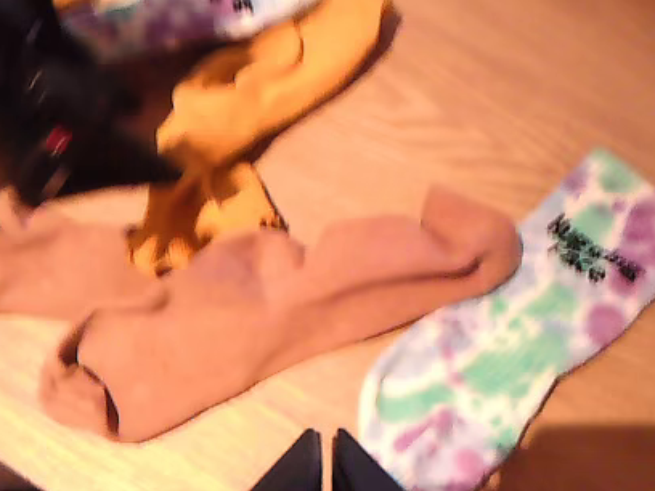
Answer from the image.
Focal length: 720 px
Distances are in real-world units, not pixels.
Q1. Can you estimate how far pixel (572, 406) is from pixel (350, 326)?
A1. Close to 12.1 cm.

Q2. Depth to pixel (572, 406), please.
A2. 37.2 cm, roughly.

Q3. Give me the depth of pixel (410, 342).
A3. 36.9 cm.

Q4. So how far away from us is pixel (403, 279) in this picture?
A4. 36.3 cm from the camera.

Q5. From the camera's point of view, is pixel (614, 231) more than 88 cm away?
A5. no

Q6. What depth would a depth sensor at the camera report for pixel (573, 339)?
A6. Pixel (573, 339) sits about 36.7 cm away.

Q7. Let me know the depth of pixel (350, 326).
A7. Close to 37.4 cm.

